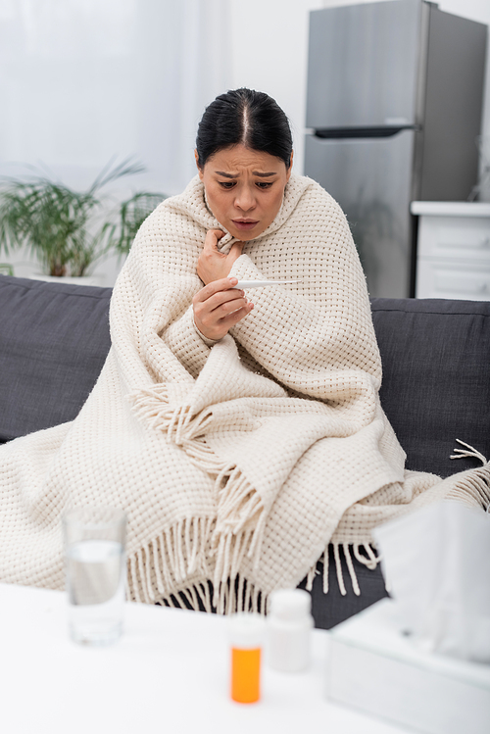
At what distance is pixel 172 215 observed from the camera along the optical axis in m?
1.59

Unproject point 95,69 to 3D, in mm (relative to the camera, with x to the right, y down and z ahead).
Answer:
(-635, -1265, 3307)

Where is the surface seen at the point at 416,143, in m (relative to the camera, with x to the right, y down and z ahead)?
(0.68, -0.89, 3.09)

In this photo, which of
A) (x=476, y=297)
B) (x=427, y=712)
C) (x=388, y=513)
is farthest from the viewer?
(x=476, y=297)

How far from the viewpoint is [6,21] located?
3197mm

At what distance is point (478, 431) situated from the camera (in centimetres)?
146

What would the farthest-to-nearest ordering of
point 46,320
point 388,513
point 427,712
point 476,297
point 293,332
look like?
point 476,297
point 46,320
point 293,332
point 388,513
point 427,712

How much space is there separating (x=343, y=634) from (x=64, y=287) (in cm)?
141

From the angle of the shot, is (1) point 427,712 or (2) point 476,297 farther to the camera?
(2) point 476,297

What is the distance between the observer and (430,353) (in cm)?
154

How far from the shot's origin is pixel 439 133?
3215 mm

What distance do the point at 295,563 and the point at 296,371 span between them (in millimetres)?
423

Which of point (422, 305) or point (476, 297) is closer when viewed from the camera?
point (422, 305)

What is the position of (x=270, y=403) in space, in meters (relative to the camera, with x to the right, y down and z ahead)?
(0.05, 0.06, 1.39)

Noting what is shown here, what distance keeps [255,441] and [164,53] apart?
2.64 metres

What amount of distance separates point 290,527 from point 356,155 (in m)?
2.38

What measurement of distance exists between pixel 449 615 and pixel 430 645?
32mm

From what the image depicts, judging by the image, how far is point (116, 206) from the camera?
3596 millimetres

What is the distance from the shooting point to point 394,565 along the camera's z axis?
0.75 m

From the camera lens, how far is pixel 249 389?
4.48ft

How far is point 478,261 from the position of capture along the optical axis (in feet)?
9.82

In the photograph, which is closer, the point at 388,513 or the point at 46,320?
the point at 388,513

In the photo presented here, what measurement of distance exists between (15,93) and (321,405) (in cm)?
243
